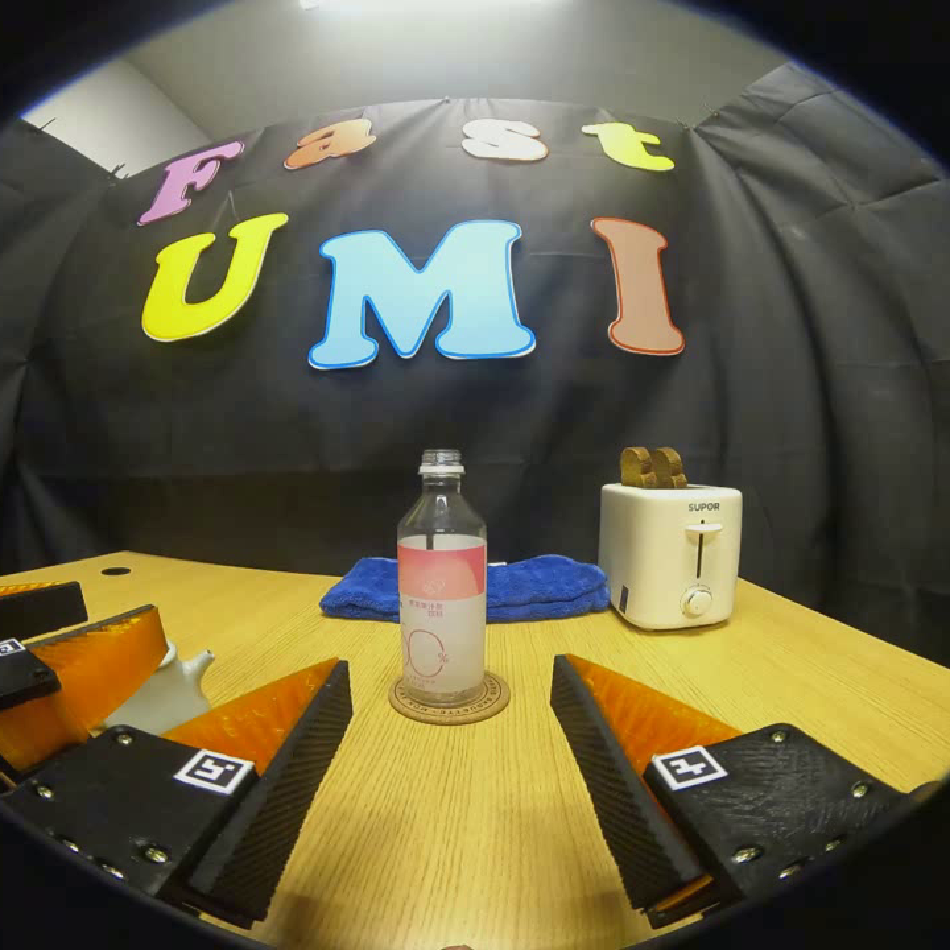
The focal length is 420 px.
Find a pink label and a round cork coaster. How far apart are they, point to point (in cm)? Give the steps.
Pink label: at (442, 575), depth ≈ 21.6 cm
Round cork coaster: at (483, 707), depth ≈ 22.4 cm
Gap across the image ≈ 10.3 cm
Depth gap = 22.4 − 21.6 = 0.8 cm
Total distance = √(gap across the image² + depth gap²) = √(10.3² + 0.8²) = 10.3 cm
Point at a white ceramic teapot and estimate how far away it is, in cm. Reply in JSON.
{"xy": [166, 701], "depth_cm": 15.1}
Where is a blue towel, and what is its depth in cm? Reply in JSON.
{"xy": [542, 589], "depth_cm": 39.8}
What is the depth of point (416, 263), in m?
0.54
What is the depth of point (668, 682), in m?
0.23
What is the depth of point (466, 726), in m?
0.21
